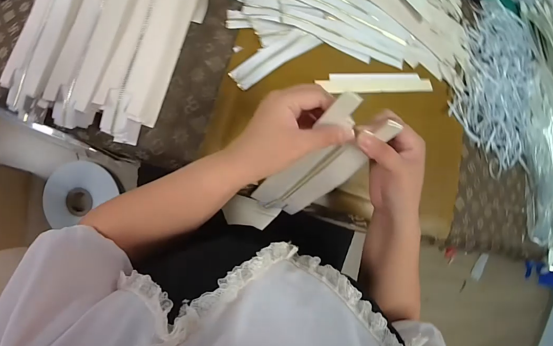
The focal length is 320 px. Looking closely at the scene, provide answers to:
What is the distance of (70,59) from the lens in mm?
336

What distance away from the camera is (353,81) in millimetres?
467

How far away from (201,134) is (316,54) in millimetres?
209

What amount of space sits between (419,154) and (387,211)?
0.227 feet

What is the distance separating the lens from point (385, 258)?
1.165 feet

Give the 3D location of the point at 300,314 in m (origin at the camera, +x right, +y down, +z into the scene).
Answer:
(0.027, 0.119, 0.257)

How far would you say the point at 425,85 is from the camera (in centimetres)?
50.6

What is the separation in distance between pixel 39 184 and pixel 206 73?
1005mm

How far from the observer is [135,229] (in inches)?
11.81

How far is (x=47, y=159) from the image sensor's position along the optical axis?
1005 mm

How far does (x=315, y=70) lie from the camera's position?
0.456 metres

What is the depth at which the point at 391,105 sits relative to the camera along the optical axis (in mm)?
497

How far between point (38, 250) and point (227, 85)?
31.8 centimetres

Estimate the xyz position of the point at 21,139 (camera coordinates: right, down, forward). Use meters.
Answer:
(-0.955, -0.102, 0.940)

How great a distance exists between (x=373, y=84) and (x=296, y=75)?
0.129 m

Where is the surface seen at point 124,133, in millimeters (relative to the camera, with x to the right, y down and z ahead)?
(-192, -48, 377)

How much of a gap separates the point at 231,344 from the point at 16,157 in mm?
1217

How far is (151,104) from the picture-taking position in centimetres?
38.5
